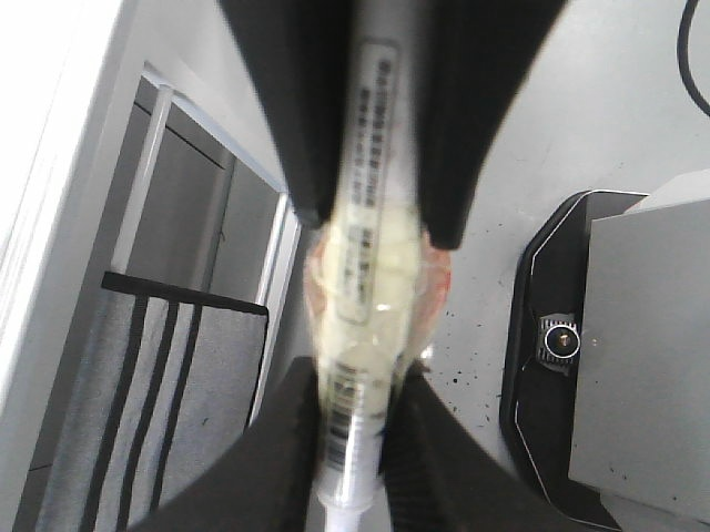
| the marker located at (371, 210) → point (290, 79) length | 21 mm |
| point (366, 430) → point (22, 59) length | 238 mm |
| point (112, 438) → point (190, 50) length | 274 mm |
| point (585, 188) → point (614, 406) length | 455 mm |
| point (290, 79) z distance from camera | 69 mm |
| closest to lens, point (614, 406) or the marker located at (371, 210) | The marker located at (371, 210) |
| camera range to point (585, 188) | 1002 mm |
